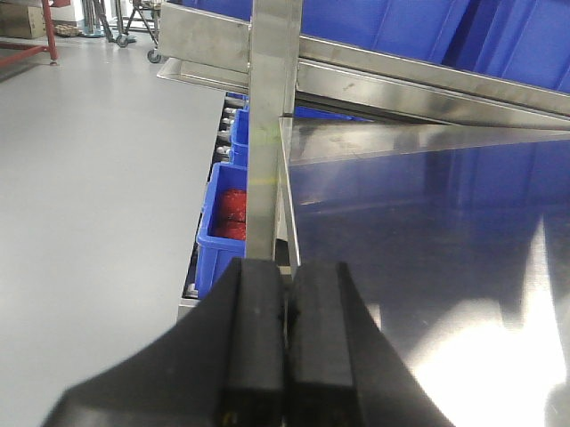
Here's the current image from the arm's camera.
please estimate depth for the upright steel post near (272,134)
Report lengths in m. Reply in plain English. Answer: It's about 0.633 meters away.
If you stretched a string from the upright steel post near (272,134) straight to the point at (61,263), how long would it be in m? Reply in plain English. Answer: Roughly 1.012 meters.
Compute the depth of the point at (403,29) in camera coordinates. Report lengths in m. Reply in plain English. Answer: 0.718 meters from the camera.
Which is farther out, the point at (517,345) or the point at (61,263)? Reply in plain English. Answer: It's the point at (61,263).
